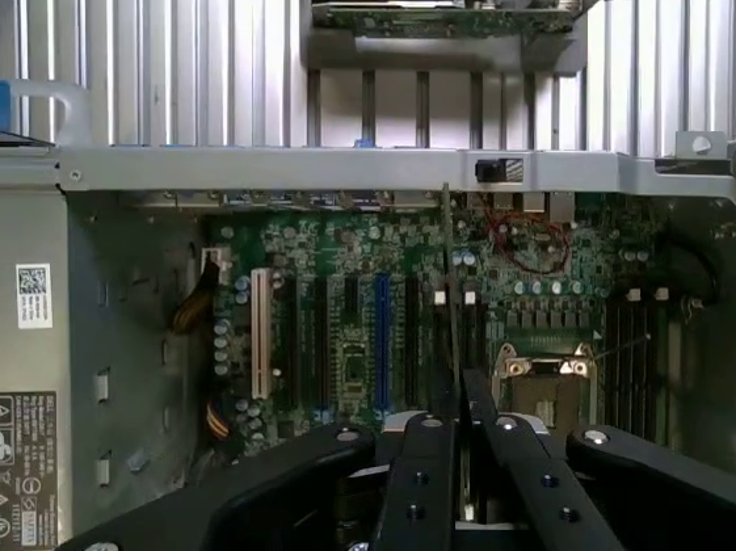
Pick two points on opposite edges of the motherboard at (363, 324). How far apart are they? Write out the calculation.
Real size ≈ 27.6 cm
Endpoints: (213, 333), (607, 310)
Size in the image = √((607 − 213)² + (333 − 310)²) = 395 px
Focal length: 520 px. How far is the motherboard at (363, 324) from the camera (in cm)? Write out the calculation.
Depth = focal length × real size ÷ size in the image = 520 × 27.6 ÷ 395 = 36.3 cm
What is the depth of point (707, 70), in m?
0.40
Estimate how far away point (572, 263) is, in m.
0.37
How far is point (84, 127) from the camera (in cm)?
23.3
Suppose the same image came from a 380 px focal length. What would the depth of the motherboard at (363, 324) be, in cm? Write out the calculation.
Depth = focal length × real size ÷ size in the image = 380 × 27.6 ÷ 395 = 26.6 cm
